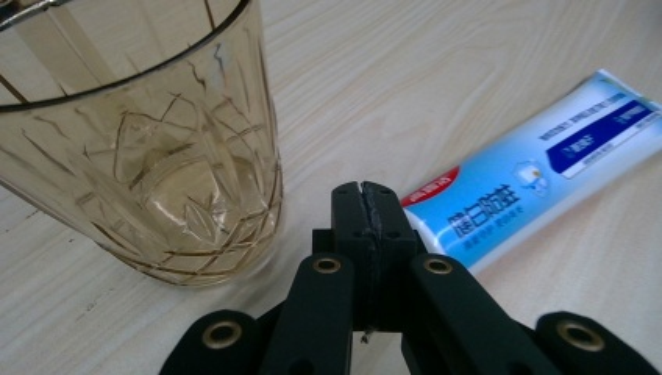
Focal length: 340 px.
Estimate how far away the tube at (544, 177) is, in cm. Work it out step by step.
Physical size ≈ 4.4 cm
Edge pixels: (513, 130), (566, 210)
Size in the image = √((566 - 513)² + (210 - 130)²) = 96 px
Depth = focal length × physical size / size in the image = 340 × 4.4 / 96 = 15.6 cm
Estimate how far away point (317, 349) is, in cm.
5.0
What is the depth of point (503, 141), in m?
0.167
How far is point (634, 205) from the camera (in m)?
0.162
